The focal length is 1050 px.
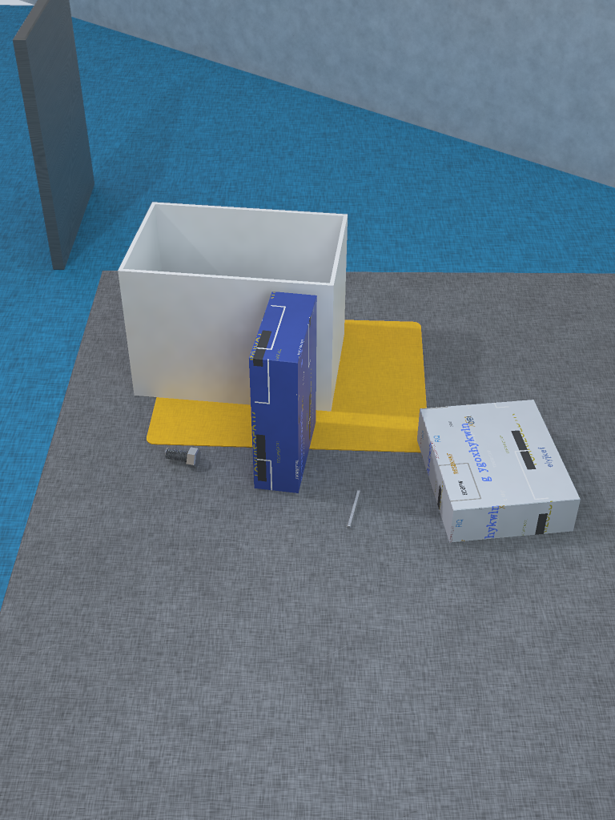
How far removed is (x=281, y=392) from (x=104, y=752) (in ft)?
1.55

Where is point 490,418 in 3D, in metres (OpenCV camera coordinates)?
(0.254, 0.012, 1.455)

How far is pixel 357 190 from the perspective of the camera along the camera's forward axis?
4.00m

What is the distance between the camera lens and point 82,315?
334.0 cm

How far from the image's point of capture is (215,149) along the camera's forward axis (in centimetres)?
427.6

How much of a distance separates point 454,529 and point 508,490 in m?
0.09

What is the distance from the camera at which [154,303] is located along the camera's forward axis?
147.7 cm

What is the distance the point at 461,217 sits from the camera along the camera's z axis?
384.1cm

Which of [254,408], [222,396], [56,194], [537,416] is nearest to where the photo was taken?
[254,408]

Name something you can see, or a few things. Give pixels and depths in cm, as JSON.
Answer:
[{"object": "bolt", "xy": [184, 456], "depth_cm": 145.8}]

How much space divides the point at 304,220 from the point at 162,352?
295 mm

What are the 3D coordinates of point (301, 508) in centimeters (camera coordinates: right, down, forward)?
(-0.8, 13.1, 140.4)

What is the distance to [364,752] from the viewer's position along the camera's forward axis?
3.669ft

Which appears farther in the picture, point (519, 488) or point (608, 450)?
point (608, 450)

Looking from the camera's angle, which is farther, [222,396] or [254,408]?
[222,396]

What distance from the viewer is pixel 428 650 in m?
1.22

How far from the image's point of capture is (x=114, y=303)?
1.79 m

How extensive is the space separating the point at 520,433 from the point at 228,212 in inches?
21.72
